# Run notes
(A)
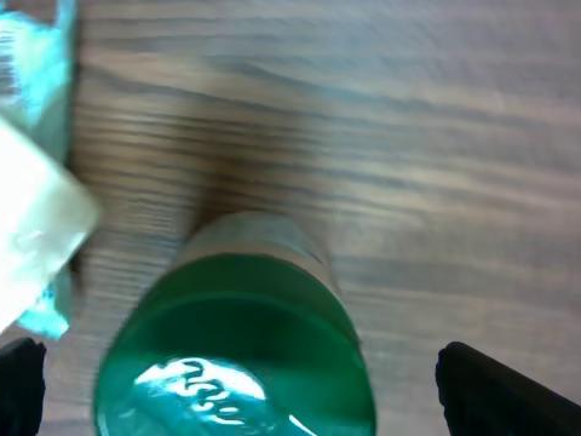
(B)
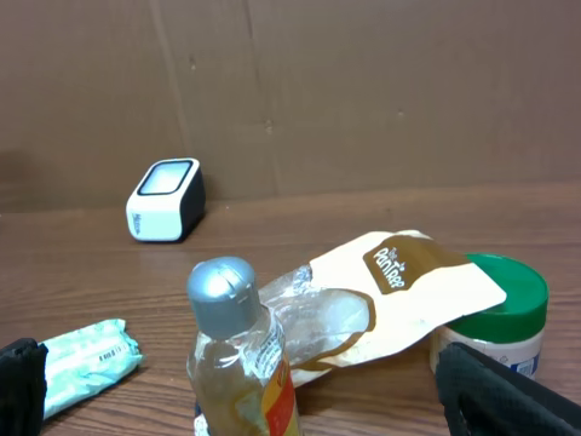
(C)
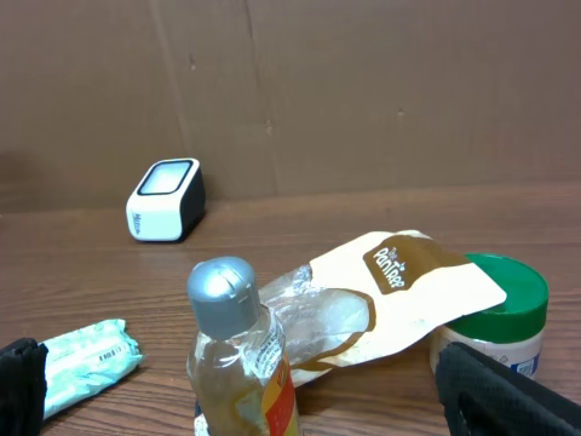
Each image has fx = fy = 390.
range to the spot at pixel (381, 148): 59.1 centimeters
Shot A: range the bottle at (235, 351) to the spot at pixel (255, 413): 1.4 centimeters
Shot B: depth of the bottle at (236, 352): 17.4 centimeters
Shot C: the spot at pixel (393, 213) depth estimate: 54.4 centimeters
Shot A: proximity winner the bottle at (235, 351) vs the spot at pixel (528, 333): The bottle at (235, 351)
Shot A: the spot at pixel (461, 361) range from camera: 9.0 centimeters
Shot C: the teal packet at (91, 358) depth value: 32.7 centimeters
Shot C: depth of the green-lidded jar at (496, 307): 24.5 centimeters
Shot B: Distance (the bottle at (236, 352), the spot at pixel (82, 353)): 23.4 centimeters
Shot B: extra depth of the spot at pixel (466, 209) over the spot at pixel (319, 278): 19.0 centimeters
